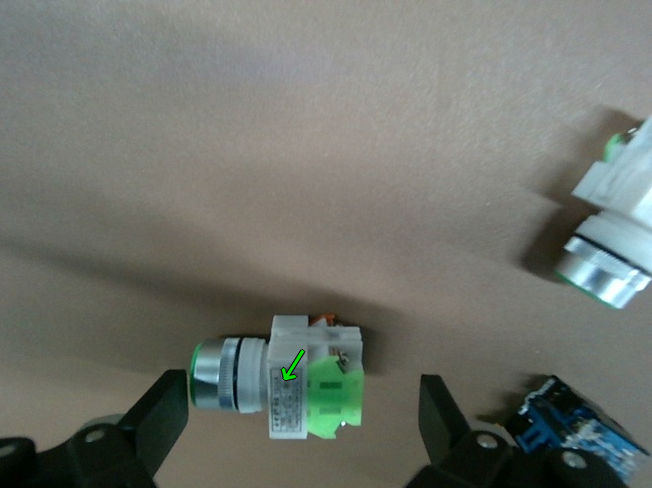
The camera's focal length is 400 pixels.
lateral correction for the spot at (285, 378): Left: 0.5 cm.
